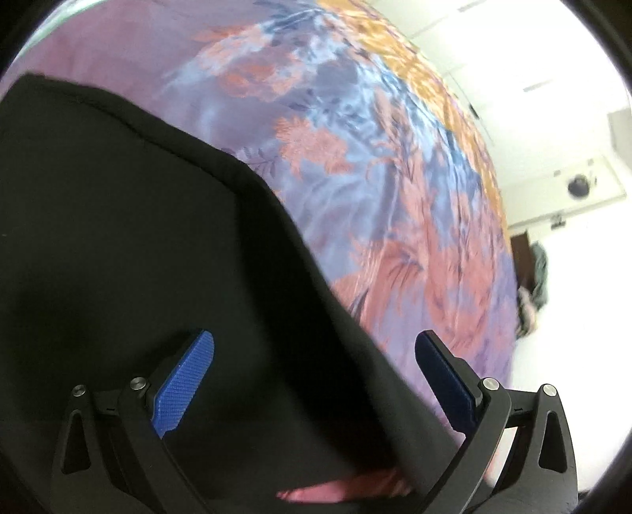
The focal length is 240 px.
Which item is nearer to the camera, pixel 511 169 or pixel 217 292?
pixel 217 292

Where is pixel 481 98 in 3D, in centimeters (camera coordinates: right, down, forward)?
(135.7, -130.3, 126.7)

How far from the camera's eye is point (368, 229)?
21.9 cm

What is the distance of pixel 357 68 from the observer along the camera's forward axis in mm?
288

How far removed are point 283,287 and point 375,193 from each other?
0.14 metres

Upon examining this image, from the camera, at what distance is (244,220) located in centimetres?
14.9

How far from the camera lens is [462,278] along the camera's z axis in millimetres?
337

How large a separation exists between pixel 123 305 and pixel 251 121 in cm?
15.6

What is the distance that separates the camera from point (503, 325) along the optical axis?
1.664 ft

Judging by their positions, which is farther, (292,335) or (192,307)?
(292,335)

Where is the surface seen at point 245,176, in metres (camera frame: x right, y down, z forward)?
(-0.045, -0.056, 0.151)

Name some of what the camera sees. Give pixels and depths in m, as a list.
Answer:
- flowered bedspread (355,178): 0.221 m

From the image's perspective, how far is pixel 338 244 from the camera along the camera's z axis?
19.4cm

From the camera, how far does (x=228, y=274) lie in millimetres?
137

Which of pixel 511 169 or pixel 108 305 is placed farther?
pixel 511 169

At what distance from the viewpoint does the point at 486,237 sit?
47.8 cm

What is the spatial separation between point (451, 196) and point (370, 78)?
9.67 inches

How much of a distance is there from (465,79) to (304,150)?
6.707 feet
